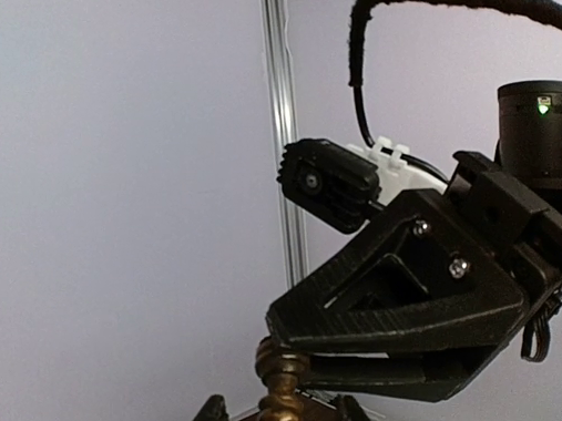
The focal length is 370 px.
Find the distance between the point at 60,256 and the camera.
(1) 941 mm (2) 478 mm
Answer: (2)
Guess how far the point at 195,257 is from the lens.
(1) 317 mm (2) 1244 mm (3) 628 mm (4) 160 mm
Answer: (3)
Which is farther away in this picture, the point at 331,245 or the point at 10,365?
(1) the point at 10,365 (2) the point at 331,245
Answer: (2)
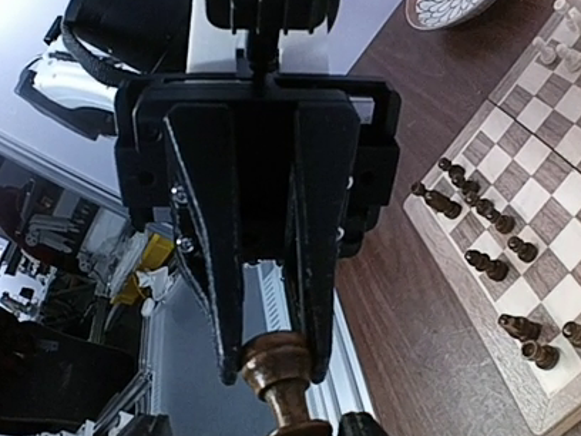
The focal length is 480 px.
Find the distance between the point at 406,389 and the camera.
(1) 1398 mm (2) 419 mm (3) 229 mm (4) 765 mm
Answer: (2)
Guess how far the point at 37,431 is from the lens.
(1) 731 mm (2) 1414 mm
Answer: (2)
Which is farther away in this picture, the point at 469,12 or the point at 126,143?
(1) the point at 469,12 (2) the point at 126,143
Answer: (1)
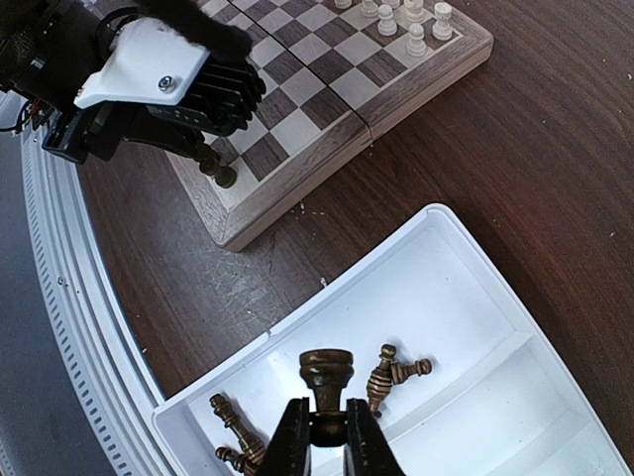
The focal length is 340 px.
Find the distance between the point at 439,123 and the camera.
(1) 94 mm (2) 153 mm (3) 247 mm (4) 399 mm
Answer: (3)
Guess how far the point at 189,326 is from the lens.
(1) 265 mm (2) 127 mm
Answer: (1)
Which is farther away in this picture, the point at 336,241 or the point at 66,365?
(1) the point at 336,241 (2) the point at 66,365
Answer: (2)
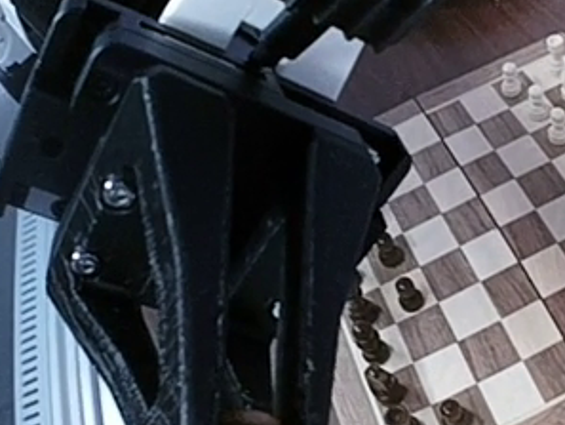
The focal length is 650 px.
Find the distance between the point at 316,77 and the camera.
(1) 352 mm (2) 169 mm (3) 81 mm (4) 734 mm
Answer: (2)
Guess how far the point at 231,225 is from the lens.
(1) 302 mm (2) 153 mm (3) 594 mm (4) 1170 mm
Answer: (2)
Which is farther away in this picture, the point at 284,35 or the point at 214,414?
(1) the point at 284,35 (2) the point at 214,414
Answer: (1)
